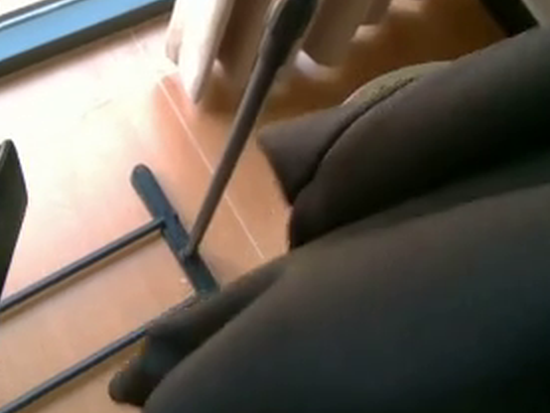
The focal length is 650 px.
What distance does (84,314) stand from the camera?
3.636 ft

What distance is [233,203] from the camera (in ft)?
4.08

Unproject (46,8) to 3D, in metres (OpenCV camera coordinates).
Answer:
(-0.464, -0.401, 1.265)

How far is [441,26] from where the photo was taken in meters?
1.52

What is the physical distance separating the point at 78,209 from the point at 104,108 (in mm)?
218

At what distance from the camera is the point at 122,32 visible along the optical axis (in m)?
1.32

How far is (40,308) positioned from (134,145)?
0.35m

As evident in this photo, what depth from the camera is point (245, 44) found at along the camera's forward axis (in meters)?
1.19

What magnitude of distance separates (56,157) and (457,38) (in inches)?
37.03

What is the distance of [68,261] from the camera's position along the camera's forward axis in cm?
113.6

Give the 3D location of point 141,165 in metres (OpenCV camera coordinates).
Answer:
(-0.257, -0.079, 1.223)

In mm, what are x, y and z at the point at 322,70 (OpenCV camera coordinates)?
(99, -297, 1417)

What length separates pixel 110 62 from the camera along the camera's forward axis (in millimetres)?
1293

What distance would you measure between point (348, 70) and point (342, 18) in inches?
8.13

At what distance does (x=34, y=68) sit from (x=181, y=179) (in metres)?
0.37

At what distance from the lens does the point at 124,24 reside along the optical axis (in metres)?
1.32

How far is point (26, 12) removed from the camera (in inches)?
49.29
